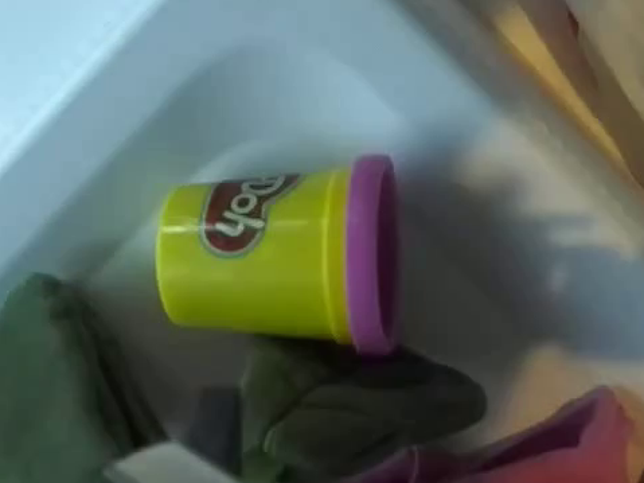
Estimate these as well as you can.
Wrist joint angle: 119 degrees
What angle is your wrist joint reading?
119 degrees
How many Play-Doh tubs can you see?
I can see one Play-Doh tub.
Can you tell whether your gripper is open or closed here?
No, it's not clear
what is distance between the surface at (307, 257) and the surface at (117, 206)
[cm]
6.5 cm
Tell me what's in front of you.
A yellow Play-Doh tub with a purple lid lies on its side on a pale surface, with dark green and pinkish items along the bottom of the view.
